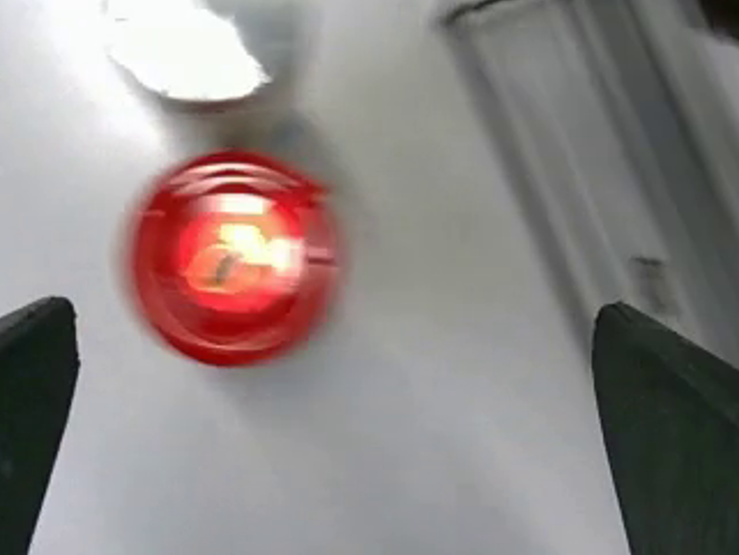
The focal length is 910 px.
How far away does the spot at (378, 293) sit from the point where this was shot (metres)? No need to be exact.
Roughly 0.40 m from the viewpoint.
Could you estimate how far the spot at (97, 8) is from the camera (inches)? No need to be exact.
Maybe 16 in.
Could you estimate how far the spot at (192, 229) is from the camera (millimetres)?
Depth: 268 mm.
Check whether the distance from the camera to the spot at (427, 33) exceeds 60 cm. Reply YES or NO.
NO
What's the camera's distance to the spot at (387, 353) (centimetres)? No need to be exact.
Approximately 40 cm.
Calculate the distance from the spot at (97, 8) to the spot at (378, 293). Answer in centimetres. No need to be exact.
Just about 18 cm.
